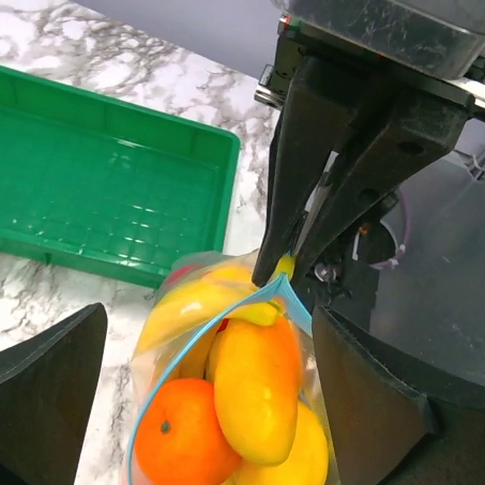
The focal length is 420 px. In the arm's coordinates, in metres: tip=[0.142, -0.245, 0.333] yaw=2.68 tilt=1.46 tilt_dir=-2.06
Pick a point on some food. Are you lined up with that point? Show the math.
Food: pixel (184, 454)
Where the gripper would land if lowered vertically: (167, 413)
Offset right in the image: about 0.013 m
Offset up in the image: about -0.024 m
Image right, in the arm's axes = (cos(yaw), sin(yaw)) = (cos(2.68), sin(2.68)) = (-0.895, 0.445)
Image up, in the arm's axes = (-sin(yaw), cos(yaw)) = (-0.445, -0.895)
Move = offset right * image right + offset up * image up = 0.013 * (-0.895, 0.445) + (-0.024) * (-0.445, -0.895) = (-0.001, 0.027) m
Goal = tip + move = (0.142, -0.245) + (-0.001, 0.027) = (0.141, -0.218) m
Length of the move = sqrt((-0.001)^2 + 0.027^2) = 0.027 m
Lined up (within 0.02 m)? 0.027 >= 0.02, so no
